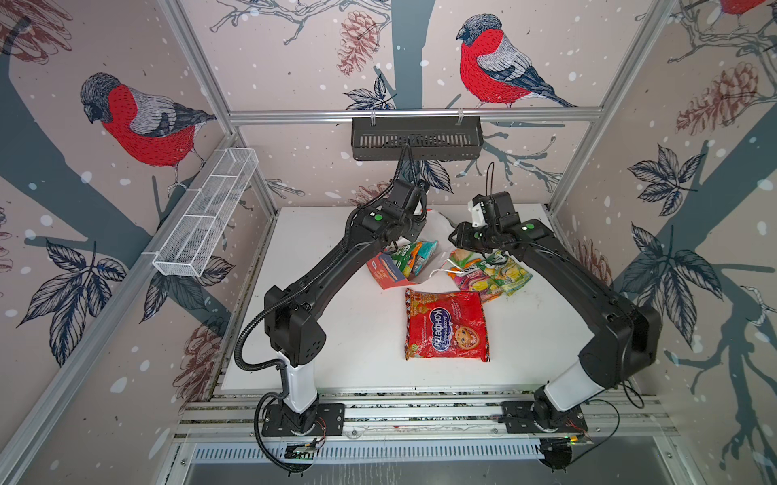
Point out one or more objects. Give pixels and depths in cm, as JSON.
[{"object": "red snack bag", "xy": [449, 324], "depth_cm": 85.3}, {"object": "horizontal aluminium frame bar", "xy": [234, 116], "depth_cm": 94.3}, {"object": "aluminium base rail", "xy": [375, 417], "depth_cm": 76.3}, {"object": "white wire mesh shelf", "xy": [186, 248], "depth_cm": 71.8}, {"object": "black hanging basket", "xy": [369, 141], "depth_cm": 95.4}]
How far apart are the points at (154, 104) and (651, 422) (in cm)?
145.0
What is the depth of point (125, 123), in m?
0.623
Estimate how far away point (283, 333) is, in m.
0.496
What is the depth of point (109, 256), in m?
0.588
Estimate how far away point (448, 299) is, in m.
0.915
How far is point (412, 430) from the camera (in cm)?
73.3
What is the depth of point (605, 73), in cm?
86.4
